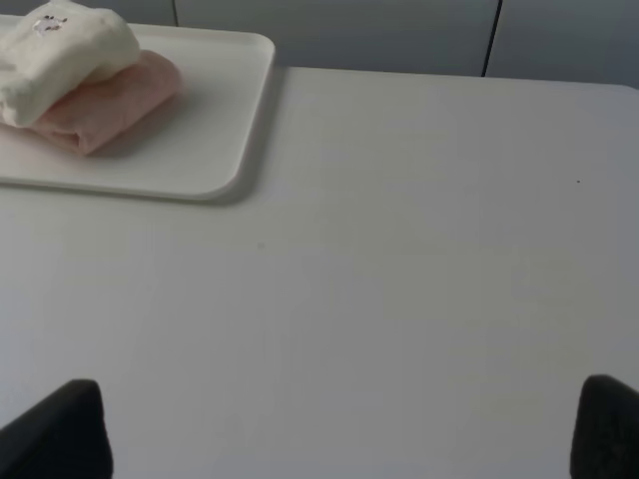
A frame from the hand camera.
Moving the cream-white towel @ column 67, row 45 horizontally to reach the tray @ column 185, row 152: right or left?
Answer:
Right
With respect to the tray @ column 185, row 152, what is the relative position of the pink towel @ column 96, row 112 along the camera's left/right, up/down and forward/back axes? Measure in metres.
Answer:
Left: 0.068 m, then up: 0.029 m, then back: 0.027 m
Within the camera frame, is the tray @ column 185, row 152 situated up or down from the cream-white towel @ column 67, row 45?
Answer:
Down
